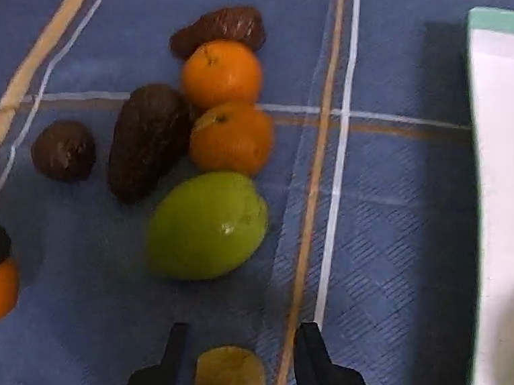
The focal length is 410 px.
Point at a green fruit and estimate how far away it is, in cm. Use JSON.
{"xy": [210, 224], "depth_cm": 14.9}
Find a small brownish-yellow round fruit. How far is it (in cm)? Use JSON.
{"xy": [229, 378], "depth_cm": 13.7}
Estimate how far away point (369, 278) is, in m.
0.156
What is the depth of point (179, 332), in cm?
11.2
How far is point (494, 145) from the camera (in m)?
0.159
